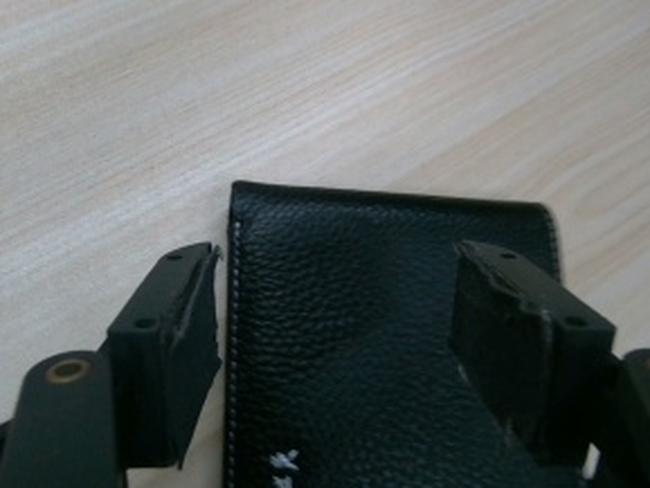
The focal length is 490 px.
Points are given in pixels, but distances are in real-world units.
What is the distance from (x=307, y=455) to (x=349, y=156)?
0.283 ft

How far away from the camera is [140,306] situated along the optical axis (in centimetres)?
7.4

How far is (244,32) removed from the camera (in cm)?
15.4

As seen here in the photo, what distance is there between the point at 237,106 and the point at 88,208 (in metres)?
0.053

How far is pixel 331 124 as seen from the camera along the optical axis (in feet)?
0.502

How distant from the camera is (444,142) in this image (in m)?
0.161

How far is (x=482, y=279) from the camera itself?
0.088 metres

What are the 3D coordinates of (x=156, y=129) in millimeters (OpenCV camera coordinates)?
(-50, -34, 140)

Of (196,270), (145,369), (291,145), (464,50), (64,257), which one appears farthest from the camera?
(464,50)

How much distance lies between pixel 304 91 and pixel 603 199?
10.7cm

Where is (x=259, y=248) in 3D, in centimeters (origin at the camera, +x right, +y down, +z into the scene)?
(-1.7, 0.1, 12.7)

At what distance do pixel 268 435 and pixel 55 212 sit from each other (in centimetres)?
8.2

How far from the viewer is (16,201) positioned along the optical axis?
12.7 cm

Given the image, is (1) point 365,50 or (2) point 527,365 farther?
(1) point 365,50

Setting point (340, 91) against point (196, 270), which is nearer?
point (196, 270)

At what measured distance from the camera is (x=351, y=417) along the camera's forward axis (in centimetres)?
12.1

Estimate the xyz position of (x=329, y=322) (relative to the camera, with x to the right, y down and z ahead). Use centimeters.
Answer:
(0.1, 2.0, 12.6)

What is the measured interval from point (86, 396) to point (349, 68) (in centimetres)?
13.1

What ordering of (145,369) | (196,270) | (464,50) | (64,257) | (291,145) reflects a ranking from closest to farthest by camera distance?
(145,369)
(196,270)
(64,257)
(291,145)
(464,50)

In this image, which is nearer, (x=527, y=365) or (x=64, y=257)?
(x=527, y=365)

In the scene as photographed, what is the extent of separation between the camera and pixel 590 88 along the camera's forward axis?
18.0 cm

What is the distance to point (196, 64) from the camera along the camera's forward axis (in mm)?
148

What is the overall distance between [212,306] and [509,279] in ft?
0.173
